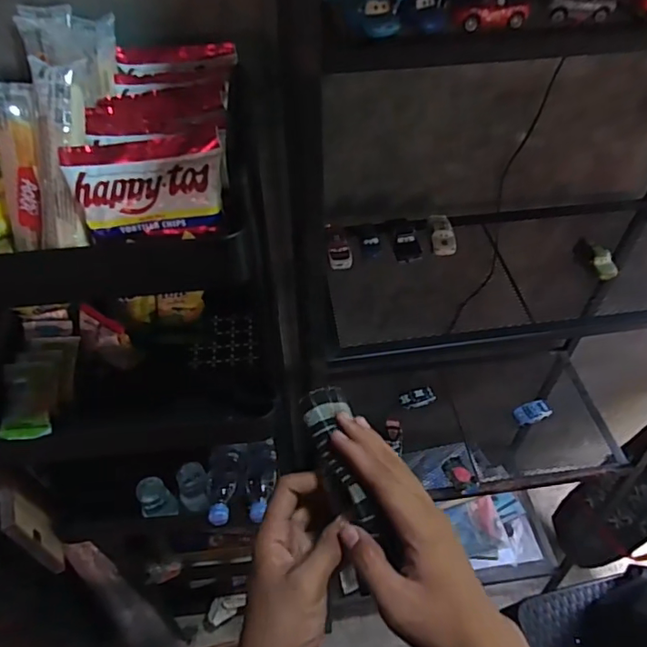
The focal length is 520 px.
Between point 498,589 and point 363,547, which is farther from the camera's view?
point 498,589

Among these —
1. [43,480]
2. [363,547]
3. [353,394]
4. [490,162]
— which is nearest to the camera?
[363,547]

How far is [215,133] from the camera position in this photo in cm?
44.0

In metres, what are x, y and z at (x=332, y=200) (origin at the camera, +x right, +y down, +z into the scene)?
(0.013, -0.180, 0.761)

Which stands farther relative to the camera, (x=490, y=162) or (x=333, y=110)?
(x=490, y=162)

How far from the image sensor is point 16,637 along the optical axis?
1058 mm

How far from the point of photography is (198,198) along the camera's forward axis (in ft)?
1.474

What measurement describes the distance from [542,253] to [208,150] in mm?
641

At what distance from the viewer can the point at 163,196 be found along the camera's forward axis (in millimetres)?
445

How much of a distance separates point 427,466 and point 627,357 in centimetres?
51.7

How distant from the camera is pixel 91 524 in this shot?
94.4 centimetres

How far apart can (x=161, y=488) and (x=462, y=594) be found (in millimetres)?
684

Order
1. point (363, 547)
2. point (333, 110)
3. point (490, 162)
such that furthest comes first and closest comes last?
1. point (490, 162)
2. point (333, 110)
3. point (363, 547)

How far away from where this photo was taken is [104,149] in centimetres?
43.8

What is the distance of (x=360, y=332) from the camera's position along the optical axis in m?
1.012

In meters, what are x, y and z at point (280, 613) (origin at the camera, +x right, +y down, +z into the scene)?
(-0.027, 0.181, 0.324)

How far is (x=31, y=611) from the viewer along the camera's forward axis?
41.40 inches

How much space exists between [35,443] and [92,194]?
1.806 feet

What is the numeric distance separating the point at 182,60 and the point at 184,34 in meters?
0.029

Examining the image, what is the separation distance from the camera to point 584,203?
0.822m

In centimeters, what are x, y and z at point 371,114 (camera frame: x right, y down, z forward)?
(6.3, -27.6, 68.7)

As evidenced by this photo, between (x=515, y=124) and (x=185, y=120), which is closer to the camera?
(x=185, y=120)

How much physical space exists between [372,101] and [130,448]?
0.703 meters
